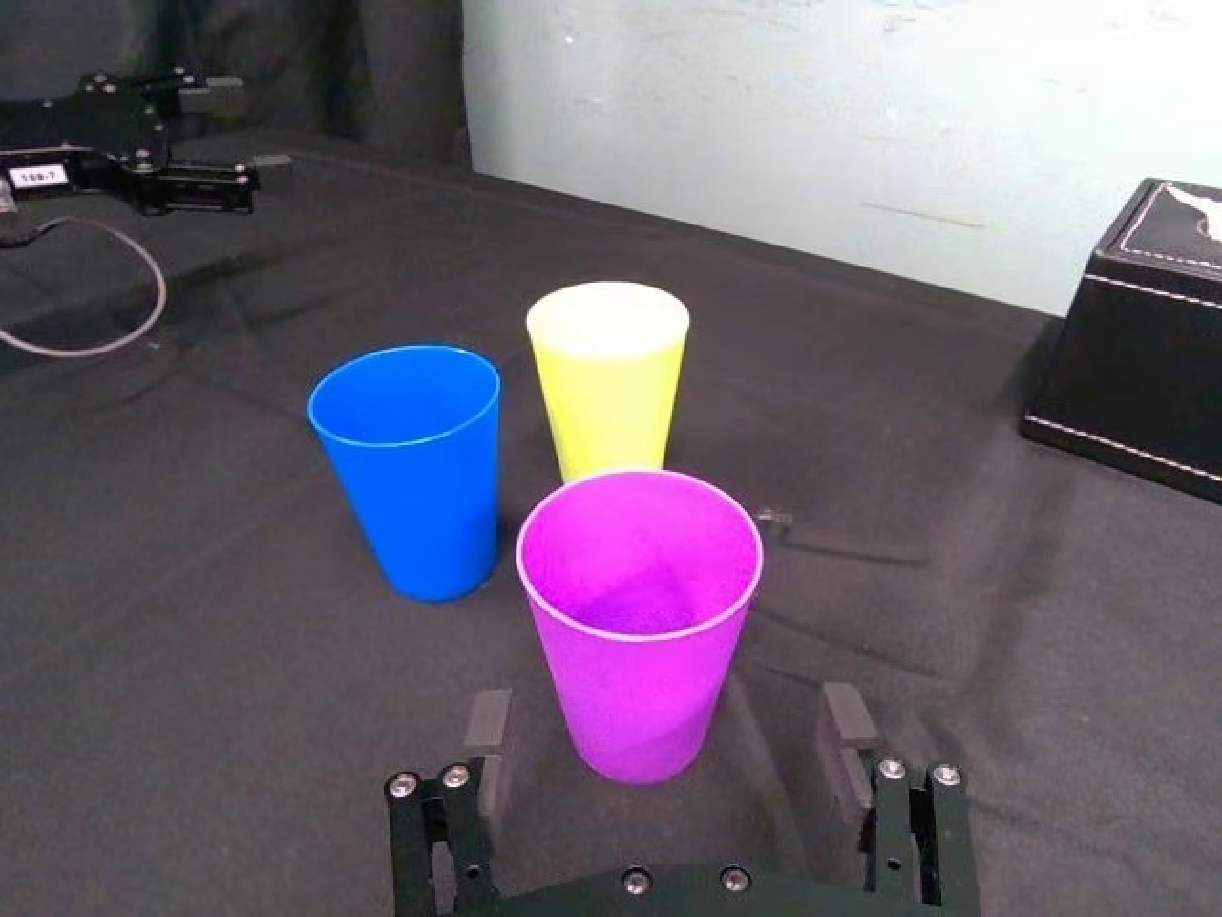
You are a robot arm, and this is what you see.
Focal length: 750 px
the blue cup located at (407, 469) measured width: 2in
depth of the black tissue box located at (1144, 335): 12in
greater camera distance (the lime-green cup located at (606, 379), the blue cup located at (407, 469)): the lime-green cup
